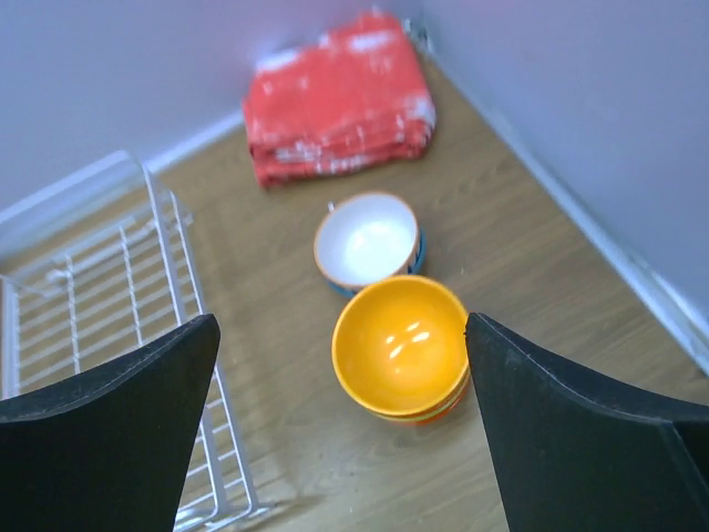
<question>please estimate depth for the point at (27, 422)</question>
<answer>Approximately 65 mm.</answer>
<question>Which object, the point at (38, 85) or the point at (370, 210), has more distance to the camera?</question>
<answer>Looks like the point at (38, 85).</answer>
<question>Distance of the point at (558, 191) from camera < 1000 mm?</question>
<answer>Yes.</answer>
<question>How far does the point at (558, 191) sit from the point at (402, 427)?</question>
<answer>The distance is about 313 mm.</answer>
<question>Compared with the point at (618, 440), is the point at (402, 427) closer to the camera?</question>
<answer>No.</answer>
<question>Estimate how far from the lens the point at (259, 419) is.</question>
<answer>About 463 mm from the camera.</answer>
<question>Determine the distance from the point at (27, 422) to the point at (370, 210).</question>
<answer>421 mm</answer>
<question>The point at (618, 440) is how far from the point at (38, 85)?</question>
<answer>Roughly 708 mm.</answer>
